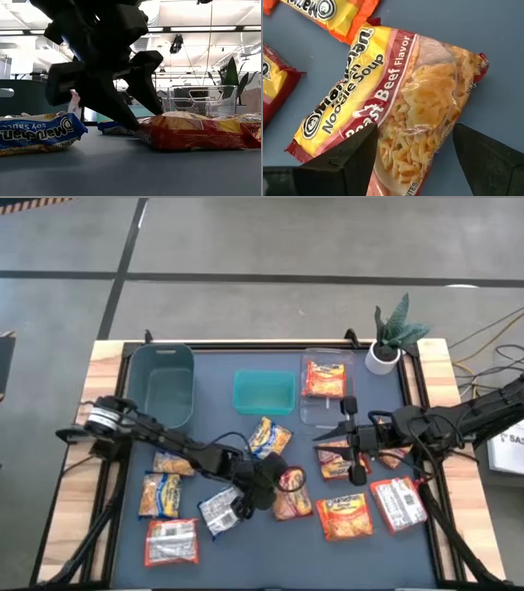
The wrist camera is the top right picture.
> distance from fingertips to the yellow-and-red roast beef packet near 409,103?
I'd put it at 1.8 centimeters.
